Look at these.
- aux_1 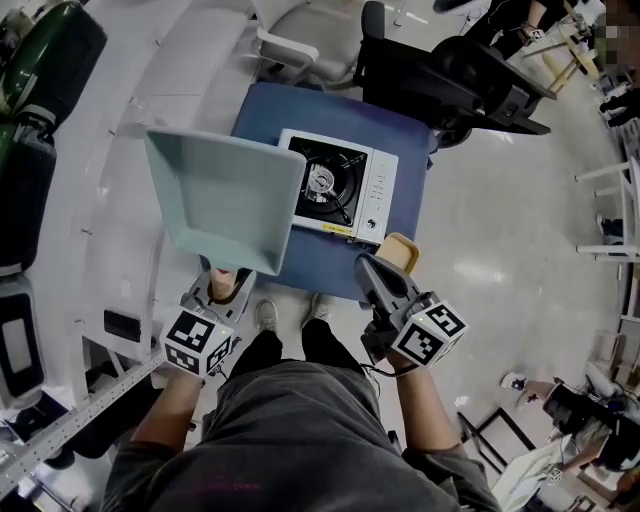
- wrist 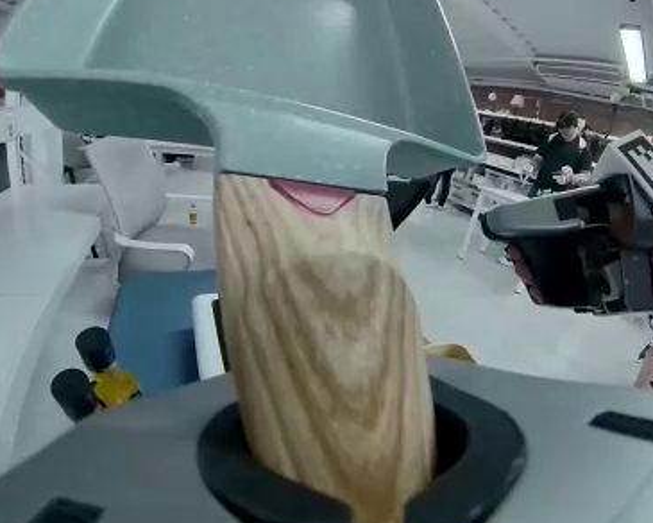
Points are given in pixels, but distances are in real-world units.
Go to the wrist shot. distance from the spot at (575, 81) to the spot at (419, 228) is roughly 3.31 m
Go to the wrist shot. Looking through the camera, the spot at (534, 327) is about 1.76 m away.
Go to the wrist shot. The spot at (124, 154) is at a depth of 0.92 m.
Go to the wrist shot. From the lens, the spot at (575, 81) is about 2.43 m away.
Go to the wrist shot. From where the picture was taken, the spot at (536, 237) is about 0.19 m away.
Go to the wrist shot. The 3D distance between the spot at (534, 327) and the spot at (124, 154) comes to 2.71 m.
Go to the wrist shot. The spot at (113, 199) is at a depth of 0.82 m.
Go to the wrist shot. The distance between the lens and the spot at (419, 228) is 3.23 m.
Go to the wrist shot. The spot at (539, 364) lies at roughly 1.44 m from the camera.
